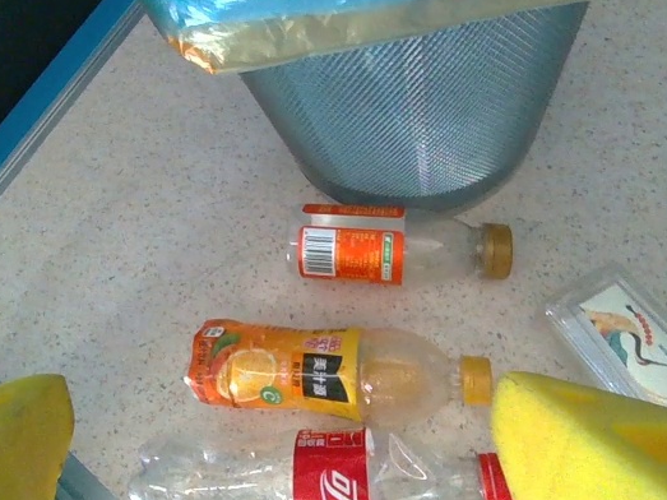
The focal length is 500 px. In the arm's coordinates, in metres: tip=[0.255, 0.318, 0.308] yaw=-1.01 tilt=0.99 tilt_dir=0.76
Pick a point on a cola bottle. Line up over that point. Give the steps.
Cola bottle: at (337, 484)
Spot straight below the gripper: (398, 458)
Error right in the image ~ -0.036 m
Error up in the image ~ -0.014 m
Image right, in the arm's axes = (cos(yaw), sin(yaw)) = (cos(-1.01), sin(-1.01)) = (0.532, -0.847)
Image up, in the arm's axes = (-sin(yaw), cos(yaw)) = (0.847, 0.532)
Move = error right * image right + error up * image up = -0.036 * (0.532, -0.847) + (-0.014) * (0.847, 0.532) = (-0.031, 0.023) m
New position = tip + move = (0.255, 0.318) + (-0.031, 0.023) = (0.224, 0.341) m
Length of the move = sqrt((-0.031)**2 + 0.023**2) = 0.039 m
Lined up to begin with (within 0.02 m)? 0.039 >= 0.02, so no
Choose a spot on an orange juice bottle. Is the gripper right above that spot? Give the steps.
Orange juice bottle: at (322, 370)
Spot straight below the gripper: (398, 458)
Error right in the image ~ -0.041 m
Error up in the image ~ 0.052 m
Image right, in the arm's axes = (cos(yaw), sin(yaw)) = (cos(-1.01), sin(-1.01)) = (0.532, -0.847)
Image up, in the arm's axes = (-sin(yaw), cos(yaw)) = (0.847, 0.532)
Move = error right * image right + error up * image up = -0.041 * (0.532, -0.847) + 0.052 * (0.847, 0.532) = (0.022, 0.062) m
New position = tip + move = (0.255, 0.318) + (0.022, 0.062) = (0.277, 0.380) m
Length of the move = sqrt(0.022**2 + 0.062**2) = 0.066 m
Lined up (within 0.02 m)? 0.066 >= 0.02, so no
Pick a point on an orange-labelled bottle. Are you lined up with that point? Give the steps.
Orange-labelled bottle: at (373, 255)
Spot straight below the gripper: (398, 458)
Error right in the image ~ -0.001 m
Error up in the image ~ 0.127 m
Image right, in the arm's axes = (cos(yaw), sin(yaw)) = (cos(-1.01), sin(-1.01)) = (0.532, -0.847)
Image up, in the arm's axes = (-sin(yaw), cos(yaw)) = (0.847, 0.532)
Move = error right * image right + error up * image up = -0.001 * (0.532, -0.847) + 0.127 * (0.847, 0.532) = (0.107, 0.068) m
New position = tip + move = (0.255, 0.318) + (0.107, 0.068) = (0.362, 0.386) m
Length of the move = sqrt(0.107**2 + 0.068**2) = 0.127 m
Lined up (within 0.02 m)? 0.127 >= 0.02, so no
